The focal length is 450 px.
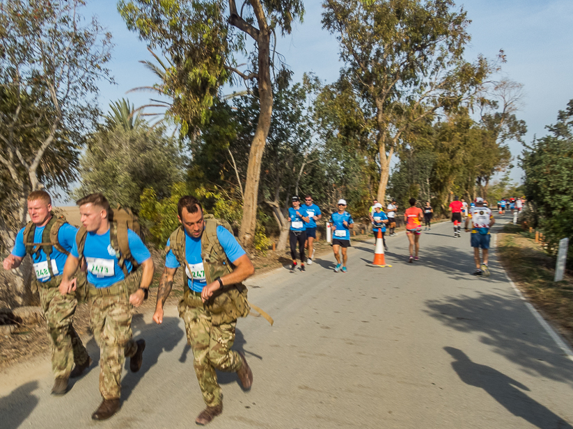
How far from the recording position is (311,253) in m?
13.2

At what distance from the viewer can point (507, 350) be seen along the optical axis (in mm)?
5809

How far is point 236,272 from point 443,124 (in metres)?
36.9

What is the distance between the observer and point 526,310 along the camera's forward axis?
8.09 meters

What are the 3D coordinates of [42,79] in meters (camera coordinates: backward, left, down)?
(-8.13, 4.38, -2.42)

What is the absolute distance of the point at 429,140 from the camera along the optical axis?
27.5 metres

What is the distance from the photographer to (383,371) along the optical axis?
4988 mm

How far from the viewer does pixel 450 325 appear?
6923mm

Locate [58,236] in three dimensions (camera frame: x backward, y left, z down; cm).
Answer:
(-426, 214, 21)

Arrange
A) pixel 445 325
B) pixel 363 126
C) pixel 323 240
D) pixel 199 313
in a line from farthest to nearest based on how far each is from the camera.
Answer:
1. pixel 363 126
2. pixel 323 240
3. pixel 445 325
4. pixel 199 313

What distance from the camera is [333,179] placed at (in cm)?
1889

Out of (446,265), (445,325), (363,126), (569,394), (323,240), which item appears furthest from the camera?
(363,126)

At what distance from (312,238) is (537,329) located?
21.9ft

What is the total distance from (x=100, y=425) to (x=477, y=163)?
52.6 m

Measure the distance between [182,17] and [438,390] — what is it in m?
11.7

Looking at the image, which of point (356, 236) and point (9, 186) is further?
point (356, 236)

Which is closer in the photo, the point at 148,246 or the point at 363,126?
the point at 148,246

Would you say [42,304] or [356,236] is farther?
[356,236]

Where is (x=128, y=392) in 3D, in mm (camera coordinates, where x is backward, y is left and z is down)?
(-4316, 1504, 1697)

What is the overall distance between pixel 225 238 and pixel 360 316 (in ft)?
14.0

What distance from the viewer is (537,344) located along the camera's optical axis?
6116 mm

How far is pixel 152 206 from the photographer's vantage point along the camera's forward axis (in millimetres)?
16430

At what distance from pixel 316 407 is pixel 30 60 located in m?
7.73
